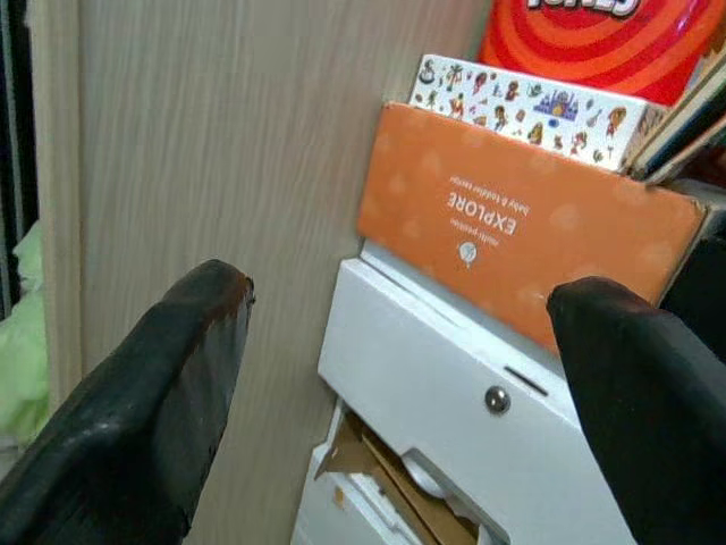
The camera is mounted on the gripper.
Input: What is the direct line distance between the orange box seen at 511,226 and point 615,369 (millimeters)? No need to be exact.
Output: 264
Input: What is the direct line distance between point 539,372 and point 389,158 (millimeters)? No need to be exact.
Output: 210
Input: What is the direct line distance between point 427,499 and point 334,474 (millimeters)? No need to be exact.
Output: 120
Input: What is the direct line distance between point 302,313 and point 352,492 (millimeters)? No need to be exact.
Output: 225
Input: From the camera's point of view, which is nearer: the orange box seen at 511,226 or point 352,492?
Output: orange box seen at 511,226
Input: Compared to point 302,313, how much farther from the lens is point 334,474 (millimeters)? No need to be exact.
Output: 91
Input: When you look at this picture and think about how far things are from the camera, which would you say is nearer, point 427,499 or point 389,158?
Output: point 389,158
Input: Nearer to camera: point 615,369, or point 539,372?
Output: point 615,369
